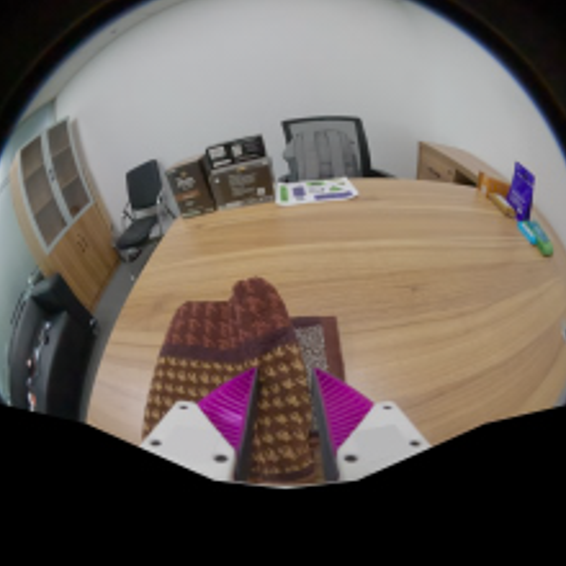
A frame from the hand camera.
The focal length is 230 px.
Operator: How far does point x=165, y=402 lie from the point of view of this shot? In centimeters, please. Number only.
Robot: 17.0
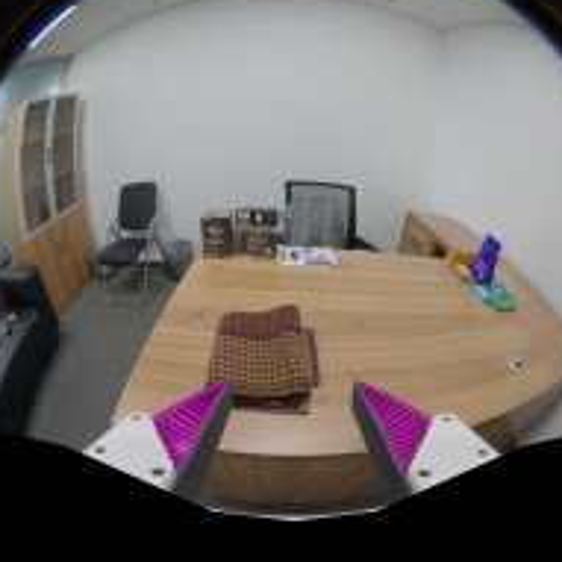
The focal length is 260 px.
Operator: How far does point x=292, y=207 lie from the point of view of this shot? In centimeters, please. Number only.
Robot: 130.7
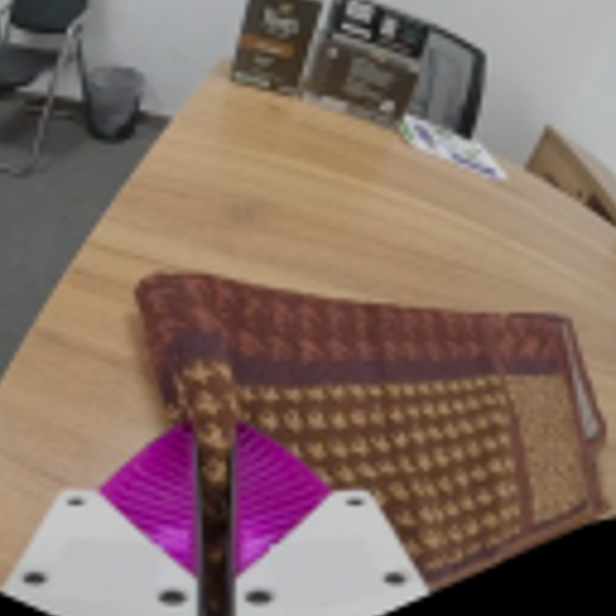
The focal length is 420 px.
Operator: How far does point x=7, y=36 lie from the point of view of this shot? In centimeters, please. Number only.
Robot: 115.6
